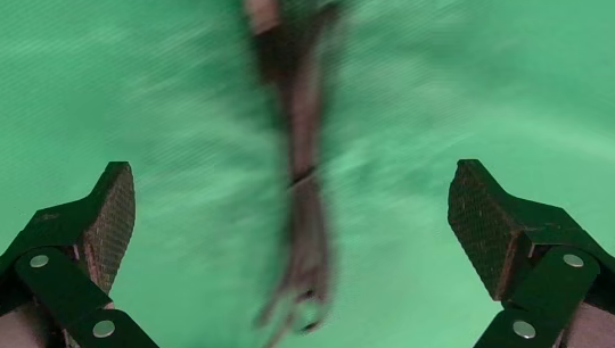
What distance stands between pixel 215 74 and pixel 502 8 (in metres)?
0.113

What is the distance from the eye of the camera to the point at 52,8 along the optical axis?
153 millimetres

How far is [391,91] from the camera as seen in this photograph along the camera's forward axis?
0.195m

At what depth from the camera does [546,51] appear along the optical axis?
0.206 metres

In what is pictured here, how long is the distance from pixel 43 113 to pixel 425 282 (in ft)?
0.582

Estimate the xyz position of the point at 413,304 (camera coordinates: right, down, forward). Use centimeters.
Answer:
(4.9, 6.1, 24.1)

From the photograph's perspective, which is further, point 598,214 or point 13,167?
point 598,214

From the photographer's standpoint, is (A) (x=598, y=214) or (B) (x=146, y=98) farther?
(A) (x=598, y=214)

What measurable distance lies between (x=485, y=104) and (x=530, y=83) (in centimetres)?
2.1

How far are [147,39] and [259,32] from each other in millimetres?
39

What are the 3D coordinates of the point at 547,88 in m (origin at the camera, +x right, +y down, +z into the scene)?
(0.099, -0.036, 0.213)

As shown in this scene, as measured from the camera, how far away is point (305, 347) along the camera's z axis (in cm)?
23.5

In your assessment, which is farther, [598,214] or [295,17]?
[598,214]

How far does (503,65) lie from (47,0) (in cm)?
17.1

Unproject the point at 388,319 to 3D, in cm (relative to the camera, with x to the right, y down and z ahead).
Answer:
(3.8, 6.8, 24.1)

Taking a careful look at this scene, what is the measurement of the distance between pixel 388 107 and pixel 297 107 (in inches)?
1.44

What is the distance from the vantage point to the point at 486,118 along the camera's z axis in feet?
0.690

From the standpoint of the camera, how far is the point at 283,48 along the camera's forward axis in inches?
6.98

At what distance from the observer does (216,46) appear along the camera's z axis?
0.171m

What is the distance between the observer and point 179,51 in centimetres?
16.8

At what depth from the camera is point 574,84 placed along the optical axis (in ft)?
0.709
